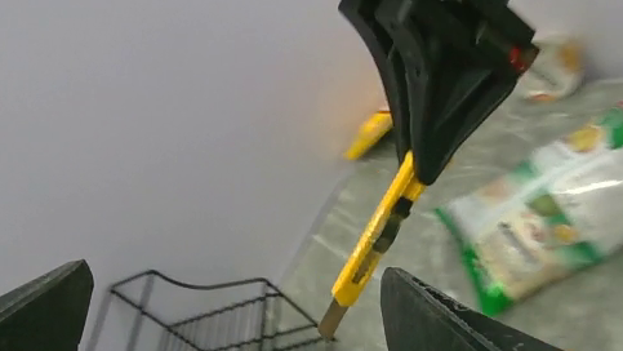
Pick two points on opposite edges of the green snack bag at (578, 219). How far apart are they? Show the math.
Actual size ≈ 13.7 cm
Endpoints: (538, 149), (602, 260)
Apparent size = √((602 - 538)² + (260 - 149)²) = 128 px
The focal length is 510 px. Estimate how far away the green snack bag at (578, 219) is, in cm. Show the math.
Distance = focal length × actual size / apparent size = 510 × 13.7 / 128 = 54.6 cm
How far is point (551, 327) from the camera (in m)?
0.539
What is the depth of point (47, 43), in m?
0.565
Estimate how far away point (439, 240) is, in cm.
69.5
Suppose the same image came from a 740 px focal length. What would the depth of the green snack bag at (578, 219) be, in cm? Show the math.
Distance = focal length × actual size / apparent size = 740 × 13.7 / 128 = 79.2 cm
